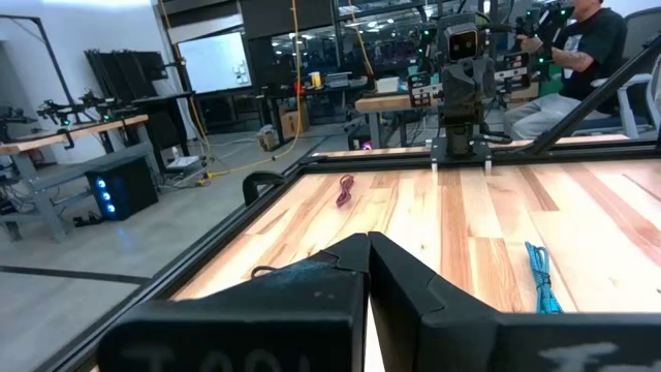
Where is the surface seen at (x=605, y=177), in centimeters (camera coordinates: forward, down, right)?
(57.5, -2.1, 47.2)

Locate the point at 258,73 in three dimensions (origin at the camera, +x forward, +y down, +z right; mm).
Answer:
(4430, -1534, -998)

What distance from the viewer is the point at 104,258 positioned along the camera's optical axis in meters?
2.44

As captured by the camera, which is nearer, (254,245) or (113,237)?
(254,245)

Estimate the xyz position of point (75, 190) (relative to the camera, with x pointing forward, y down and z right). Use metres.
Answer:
(3.287, 0.011, -2.562)

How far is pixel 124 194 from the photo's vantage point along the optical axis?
10.345 ft

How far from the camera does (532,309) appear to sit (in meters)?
0.32

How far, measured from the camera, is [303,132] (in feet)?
17.12

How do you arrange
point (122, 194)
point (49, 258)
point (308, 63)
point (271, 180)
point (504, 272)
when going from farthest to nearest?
point (308, 63) > point (122, 194) > point (49, 258) > point (271, 180) > point (504, 272)

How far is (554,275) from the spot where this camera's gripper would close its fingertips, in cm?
34.8

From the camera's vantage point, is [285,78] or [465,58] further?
[285,78]

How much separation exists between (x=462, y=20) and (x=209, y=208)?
2.95 metres

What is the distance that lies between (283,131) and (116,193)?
2538 millimetres

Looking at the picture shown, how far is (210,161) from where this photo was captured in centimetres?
451.0

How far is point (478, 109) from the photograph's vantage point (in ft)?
2.18

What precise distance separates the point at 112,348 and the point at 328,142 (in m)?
4.42

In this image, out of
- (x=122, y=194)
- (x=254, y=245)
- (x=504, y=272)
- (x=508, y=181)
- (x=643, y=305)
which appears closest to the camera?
(x=643, y=305)

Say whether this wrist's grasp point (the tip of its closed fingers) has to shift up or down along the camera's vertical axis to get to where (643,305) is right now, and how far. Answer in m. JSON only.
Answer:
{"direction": "down", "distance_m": 0.088}

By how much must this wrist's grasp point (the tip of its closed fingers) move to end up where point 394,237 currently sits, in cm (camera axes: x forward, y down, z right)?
(37.9, 5.0, 7.8)

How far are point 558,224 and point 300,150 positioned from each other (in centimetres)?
406.0

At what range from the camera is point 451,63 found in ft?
1.78

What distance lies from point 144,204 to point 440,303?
12.453ft

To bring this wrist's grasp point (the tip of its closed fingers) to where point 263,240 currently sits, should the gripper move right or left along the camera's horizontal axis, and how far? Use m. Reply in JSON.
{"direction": "left", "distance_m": 0.122}

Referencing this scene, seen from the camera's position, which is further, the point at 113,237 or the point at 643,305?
the point at 113,237

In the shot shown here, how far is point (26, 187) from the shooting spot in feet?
9.34

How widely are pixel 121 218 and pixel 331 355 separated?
372.0 centimetres

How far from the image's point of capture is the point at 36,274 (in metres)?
2.37
